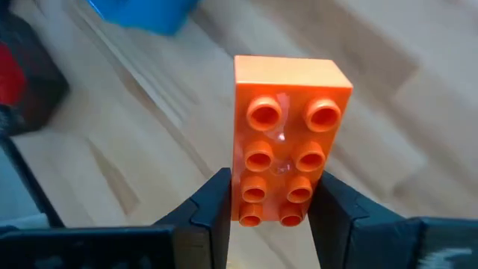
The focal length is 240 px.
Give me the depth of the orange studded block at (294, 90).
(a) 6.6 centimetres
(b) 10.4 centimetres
a

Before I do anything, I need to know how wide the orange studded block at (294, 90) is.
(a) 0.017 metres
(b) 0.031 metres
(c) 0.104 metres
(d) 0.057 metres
b

